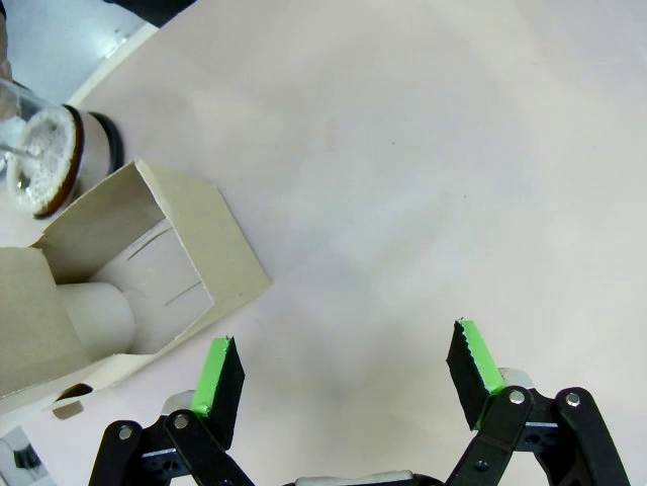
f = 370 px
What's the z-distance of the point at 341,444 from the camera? about 23.3 centimeters
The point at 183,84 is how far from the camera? about 26.4 centimeters
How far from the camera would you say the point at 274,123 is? about 25.0 centimeters
